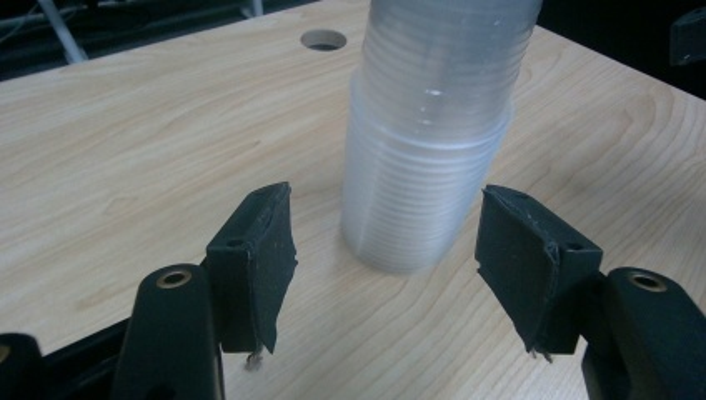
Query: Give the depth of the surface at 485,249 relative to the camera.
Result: 98 mm.
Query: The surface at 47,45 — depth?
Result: 1424 mm.
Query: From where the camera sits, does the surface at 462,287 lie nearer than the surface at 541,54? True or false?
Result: True.
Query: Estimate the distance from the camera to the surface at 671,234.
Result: 244 mm.
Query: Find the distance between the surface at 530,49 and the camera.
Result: 409 mm.
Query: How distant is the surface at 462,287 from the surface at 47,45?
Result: 1883 mm.
